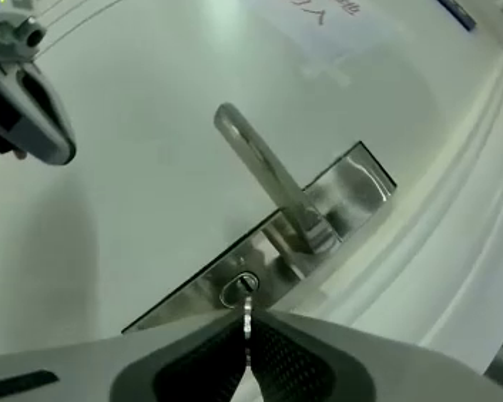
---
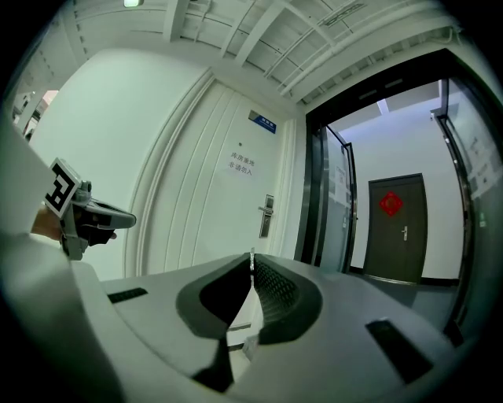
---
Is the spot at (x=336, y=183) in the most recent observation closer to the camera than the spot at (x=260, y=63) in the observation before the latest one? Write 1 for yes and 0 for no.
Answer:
0
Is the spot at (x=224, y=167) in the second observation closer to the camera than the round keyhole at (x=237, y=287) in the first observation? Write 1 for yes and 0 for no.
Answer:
0
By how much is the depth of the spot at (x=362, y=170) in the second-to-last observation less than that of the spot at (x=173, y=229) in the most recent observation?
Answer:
0.372 m.
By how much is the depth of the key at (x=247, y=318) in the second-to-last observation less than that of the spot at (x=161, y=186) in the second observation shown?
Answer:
0.481 m.
